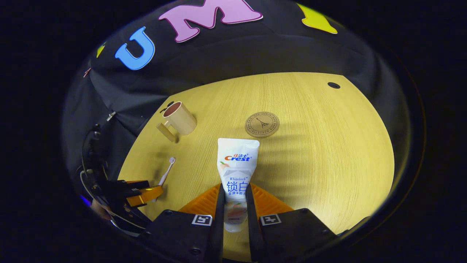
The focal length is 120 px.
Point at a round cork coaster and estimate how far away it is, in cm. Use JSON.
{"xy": [261, 124], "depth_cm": 31.8}
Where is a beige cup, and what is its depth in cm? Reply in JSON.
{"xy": [179, 117], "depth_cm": 34.0}
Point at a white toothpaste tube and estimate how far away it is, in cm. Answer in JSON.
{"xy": [237, 150], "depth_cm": 12.8}
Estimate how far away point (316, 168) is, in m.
0.191
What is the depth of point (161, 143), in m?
0.413
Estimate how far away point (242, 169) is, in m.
0.127
